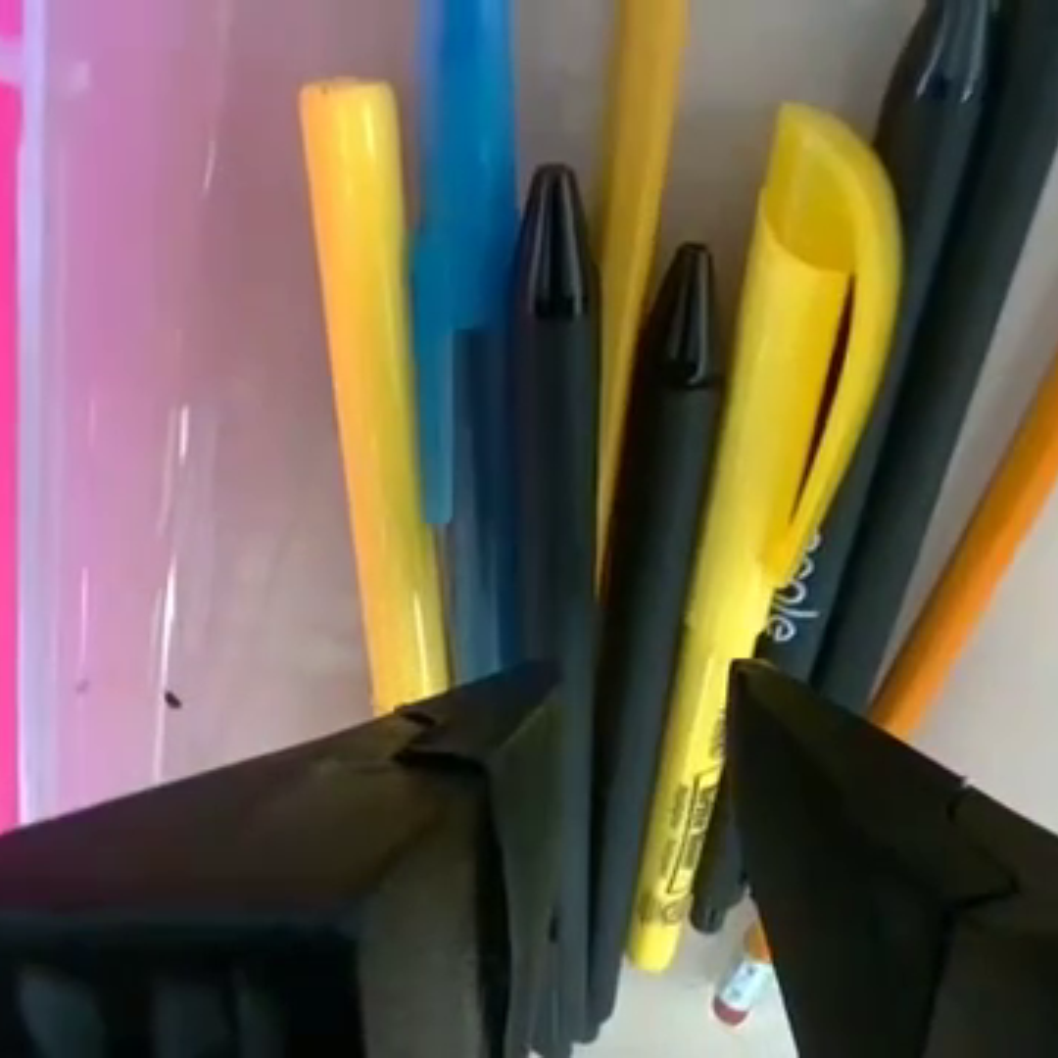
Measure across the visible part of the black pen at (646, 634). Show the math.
Actual size ≈ 1.1 cm
Edge pixels: (604, 628), (680, 639)
Apparent size = √((680 − 604)² + (639 − 628)²) = 77 px
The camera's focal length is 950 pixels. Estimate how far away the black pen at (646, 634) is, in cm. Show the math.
Depth = focal length × actual size / apparent size = 950 × 1.1 / 77 = 13.6 cm
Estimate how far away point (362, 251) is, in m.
0.101
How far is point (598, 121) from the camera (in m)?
0.104
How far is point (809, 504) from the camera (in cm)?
12.0
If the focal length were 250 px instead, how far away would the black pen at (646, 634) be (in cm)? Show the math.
Depth = focal length × actual size / apparent size = 250 × 1.1 / 77 = 3.6 cm
